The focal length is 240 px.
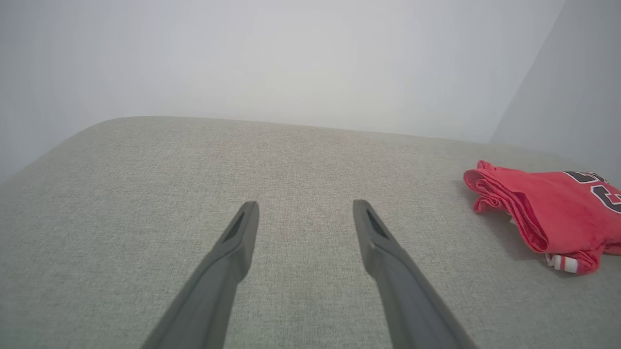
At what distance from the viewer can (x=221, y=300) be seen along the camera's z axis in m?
0.07

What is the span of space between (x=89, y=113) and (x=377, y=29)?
2.436 feet

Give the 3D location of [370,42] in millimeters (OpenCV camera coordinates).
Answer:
(147, -290, 562)

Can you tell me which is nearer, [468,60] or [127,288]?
[127,288]

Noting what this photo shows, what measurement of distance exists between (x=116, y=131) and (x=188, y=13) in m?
0.29

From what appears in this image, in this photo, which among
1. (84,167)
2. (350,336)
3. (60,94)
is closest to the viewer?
(350,336)

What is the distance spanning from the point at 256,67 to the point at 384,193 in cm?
44.8

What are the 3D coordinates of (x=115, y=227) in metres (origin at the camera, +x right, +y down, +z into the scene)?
(-0.182, 0.059, 0.216)

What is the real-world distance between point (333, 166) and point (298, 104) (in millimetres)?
350

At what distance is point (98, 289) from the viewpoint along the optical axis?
0.17 metres

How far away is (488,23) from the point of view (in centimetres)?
55.6

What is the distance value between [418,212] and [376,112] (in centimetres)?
44.7

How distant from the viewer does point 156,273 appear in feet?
0.61

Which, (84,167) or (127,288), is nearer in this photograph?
(127,288)

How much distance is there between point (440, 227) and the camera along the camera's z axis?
9.81 inches

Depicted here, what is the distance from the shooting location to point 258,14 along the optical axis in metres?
0.51

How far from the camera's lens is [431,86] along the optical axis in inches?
24.95

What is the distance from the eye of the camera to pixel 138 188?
26.1 cm

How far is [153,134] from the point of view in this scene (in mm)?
379

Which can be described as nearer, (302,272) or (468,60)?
(302,272)

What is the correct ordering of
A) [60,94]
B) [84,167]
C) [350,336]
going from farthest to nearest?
[60,94], [84,167], [350,336]

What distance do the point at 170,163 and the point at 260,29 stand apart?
1.244ft

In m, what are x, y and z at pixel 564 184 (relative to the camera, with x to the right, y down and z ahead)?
(0.327, 0.026, 0.286)
